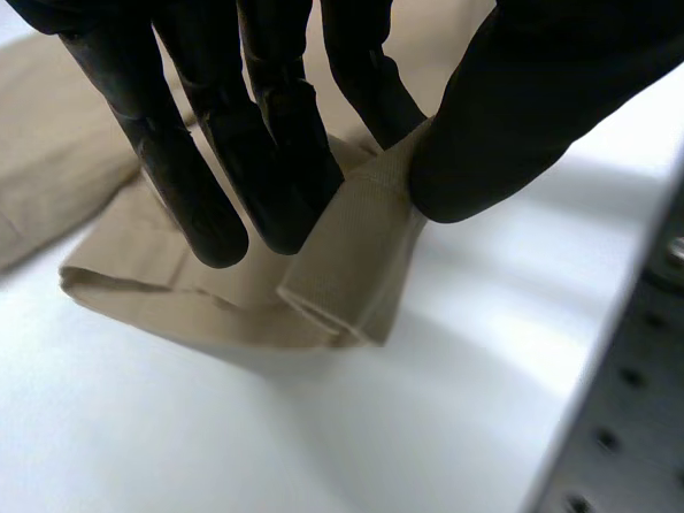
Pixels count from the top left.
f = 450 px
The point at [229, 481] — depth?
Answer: 19.5 cm.
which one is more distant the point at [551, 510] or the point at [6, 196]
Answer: The point at [6, 196].
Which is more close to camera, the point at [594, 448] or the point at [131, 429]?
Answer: The point at [594, 448].
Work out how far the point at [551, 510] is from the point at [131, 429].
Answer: 18.7 cm.
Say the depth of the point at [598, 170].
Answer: 23.1 cm.
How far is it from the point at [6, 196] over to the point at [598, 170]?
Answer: 39.9 cm.
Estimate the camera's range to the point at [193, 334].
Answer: 23.8 cm.
